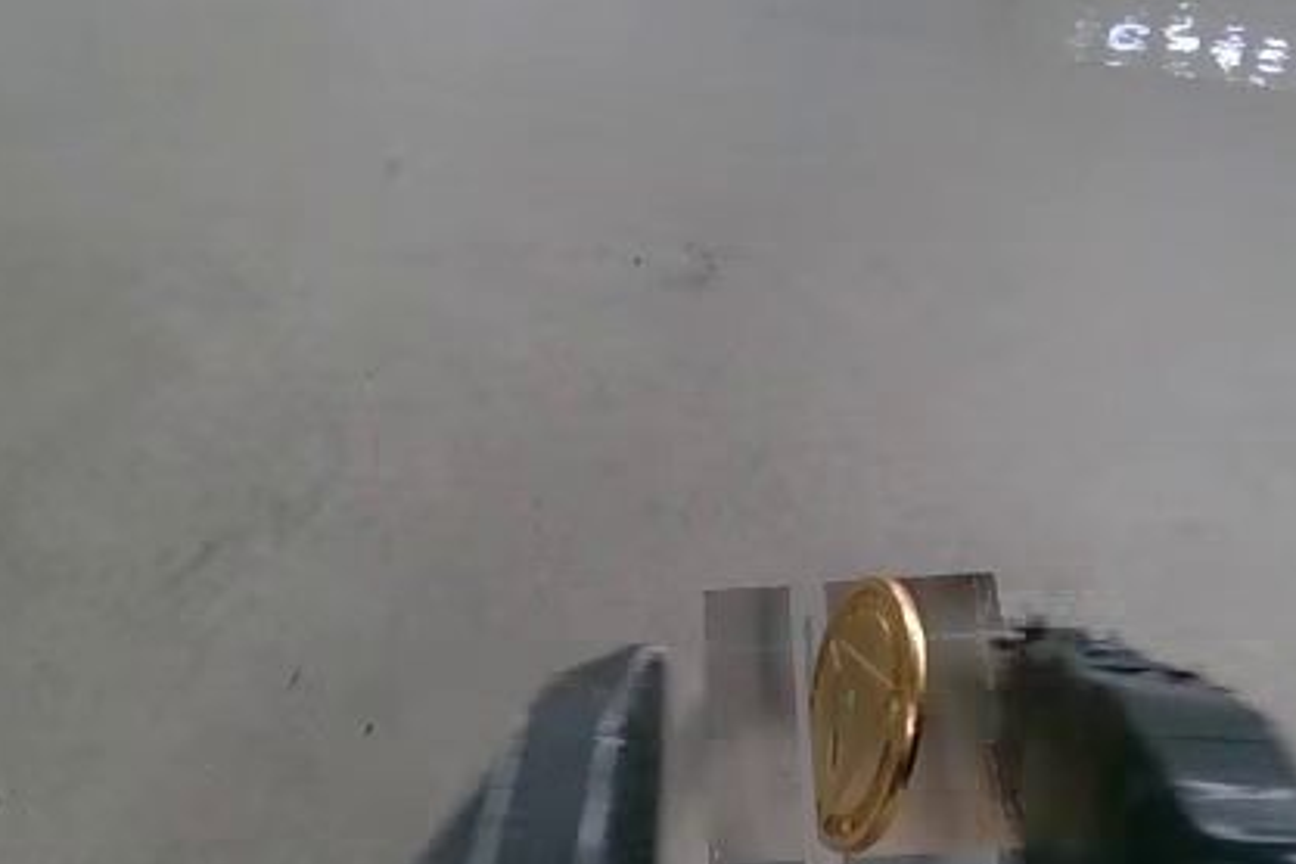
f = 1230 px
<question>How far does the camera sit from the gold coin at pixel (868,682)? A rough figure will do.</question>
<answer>about 10 cm</answer>
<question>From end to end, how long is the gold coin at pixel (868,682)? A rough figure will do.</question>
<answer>about 2 cm</answer>
